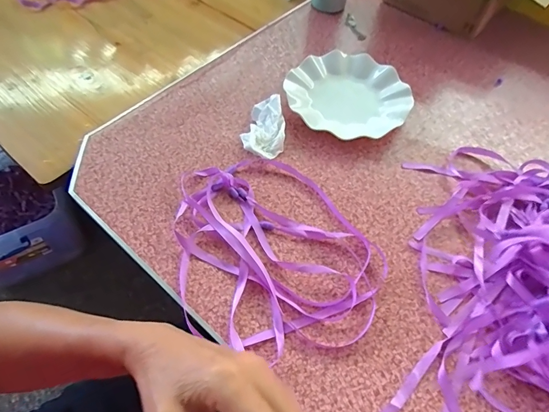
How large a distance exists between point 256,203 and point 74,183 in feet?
0.758

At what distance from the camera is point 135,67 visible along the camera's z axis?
75.2 cm

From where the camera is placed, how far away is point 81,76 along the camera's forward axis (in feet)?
2.769

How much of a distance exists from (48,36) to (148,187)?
1.650ft

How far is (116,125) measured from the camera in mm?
519

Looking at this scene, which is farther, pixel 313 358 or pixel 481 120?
pixel 481 120

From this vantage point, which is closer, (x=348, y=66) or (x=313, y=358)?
(x=313, y=358)

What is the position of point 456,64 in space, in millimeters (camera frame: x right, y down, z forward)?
(316, -245, 626)

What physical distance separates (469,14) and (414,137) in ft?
0.927

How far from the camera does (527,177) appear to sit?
18.33 inches

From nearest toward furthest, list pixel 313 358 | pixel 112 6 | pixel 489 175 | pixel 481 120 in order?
pixel 313 358
pixel 489 175
pixel 481 120
pixel 112 6

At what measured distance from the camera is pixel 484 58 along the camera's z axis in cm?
64.1

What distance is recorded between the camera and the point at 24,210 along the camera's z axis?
1.154 metres

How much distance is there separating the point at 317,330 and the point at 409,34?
1.847 ft

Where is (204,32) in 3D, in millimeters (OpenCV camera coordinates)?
(-145, -363, 755)

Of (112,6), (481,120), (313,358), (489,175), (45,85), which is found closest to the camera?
(313,358)

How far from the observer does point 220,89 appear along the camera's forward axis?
1.859 feet

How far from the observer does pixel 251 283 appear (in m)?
0.400

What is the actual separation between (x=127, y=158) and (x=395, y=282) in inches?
14.80

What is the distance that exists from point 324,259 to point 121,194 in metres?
0.267

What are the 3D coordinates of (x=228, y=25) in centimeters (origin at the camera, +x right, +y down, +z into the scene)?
(-9.7, -38.4, 76.6)

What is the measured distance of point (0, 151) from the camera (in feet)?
4.101

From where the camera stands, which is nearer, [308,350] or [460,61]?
[308,350]
